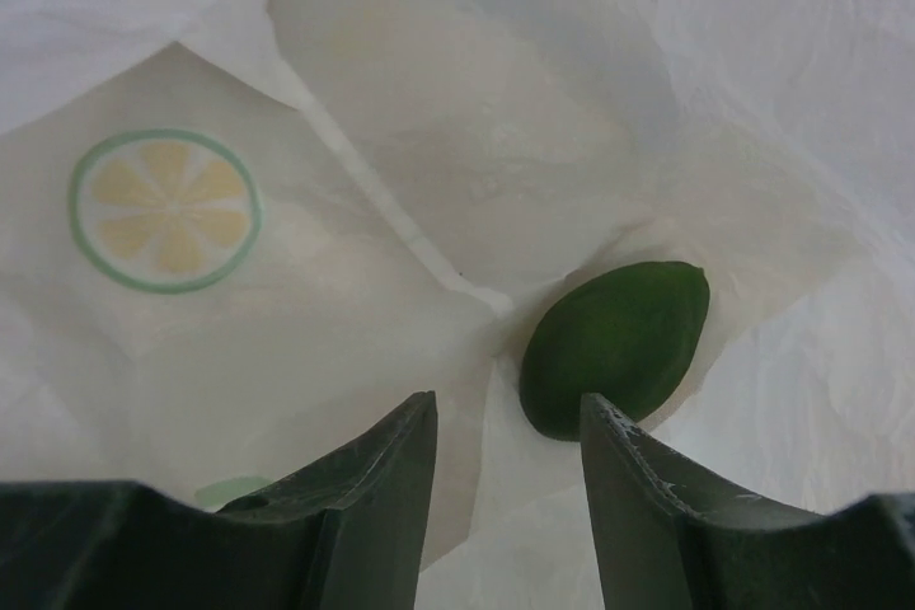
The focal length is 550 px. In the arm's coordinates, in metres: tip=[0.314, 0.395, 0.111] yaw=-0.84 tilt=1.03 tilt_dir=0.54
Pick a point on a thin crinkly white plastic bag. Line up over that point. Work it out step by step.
Thin crinkly white plastic bag: pixel (857, 191)
Going straight down, the gripper lands at: (446, 412)
Gap right in the image ≈ 0.241 m
Gap up in the image ≈ 0.128 m
Image right, in the arm's axes = (cos(yaw), sin(yaw)) = (cos(-0.84), sin(-0.84)) = (0.667, -0.745)
Image up, in the arm's axes = (-sin(yaw), cos(yaw)) = (0.745, 0.667)
Move = gap right · image right + gap up · image up = 0.241 · (0.667, -0.745) + 0.128 · (0.745, 0.667) = (0.256, -0.094) m
New position = tip + move = (0.314, 0.395) + (0.256, -0.094) = (0.570, 0.301) m
Length of the move = √(0.256² + (-0.094)²) = 0.273 m
Already lined up (within 0.02 m)? 0.273 ≥ 0.02, so no
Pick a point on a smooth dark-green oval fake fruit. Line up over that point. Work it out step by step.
Smooth dark-green oval fake fruit: pixel (615, 343)
Going straight down, the gripper lands at: (446, 412)
Gap right in the image ≈ 0.055 m
Gap up in the image ≈ 0.026 m
Image right, in the arm's axes = (cos(yaw), sin(yaw)) = (cos(-0.84), sin(-0.84)) = (0.667, -0.745)
Image up, in the arm's axes = (-sin(yaw), cos(yaw)) = (0.745, 0.667)
Move = gap right · image right + gap up · image up = 0.055 · (0.667, -0.745) + 0.026 · (0.745, 0.667) = (0.056, -0.024) m
New position = tip + move = (0.314, 0.395) + (0.056, -0.024) = (0.370, 0.371) m
Length of the move = √(0.056² + (-0.024)²) = 0.061 m
Already lined up (within 0.02 m)? 0.061 ≥ 0.02, so no
